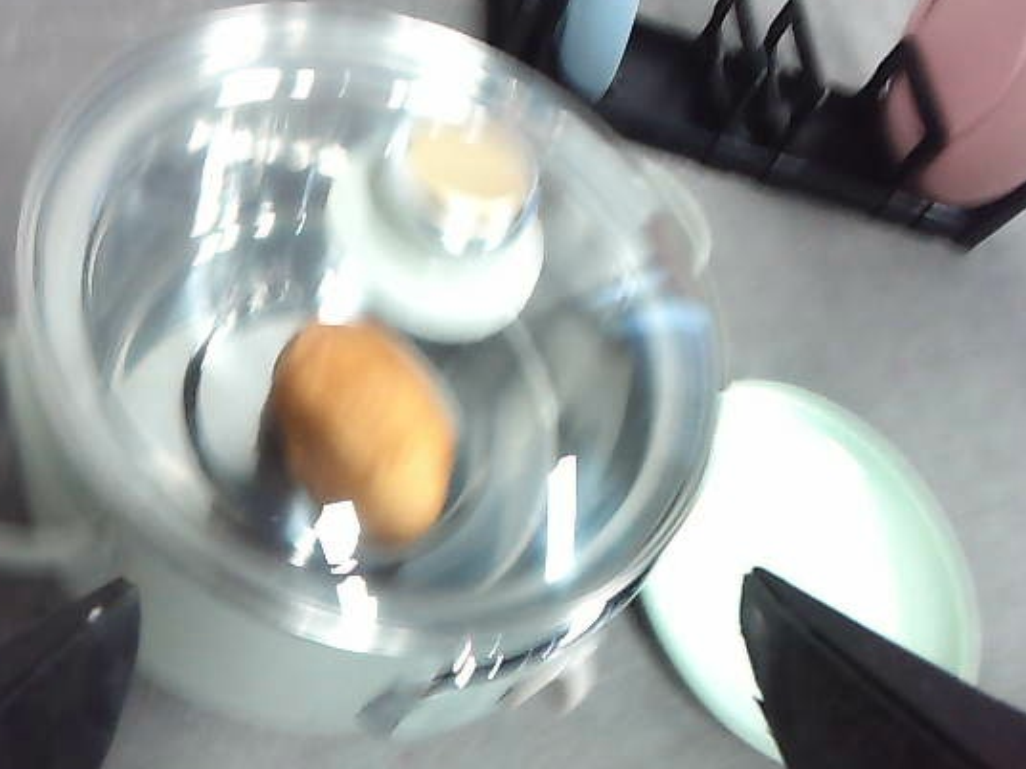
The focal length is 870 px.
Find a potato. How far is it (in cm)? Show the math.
Location: (362, 417)
Endpoints: (281, 356), (447, 491)
Span in the image = √((447 − 281)² + (491 − 356)²) = 214 px
Actual span ≈ 7.9 cm
Depth = focal length × actual span / span in the image = 870 × 7.9 / 214 = 32.1 cm
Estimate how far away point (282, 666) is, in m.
0.26
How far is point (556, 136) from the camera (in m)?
0.34
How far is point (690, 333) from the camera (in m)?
0.34
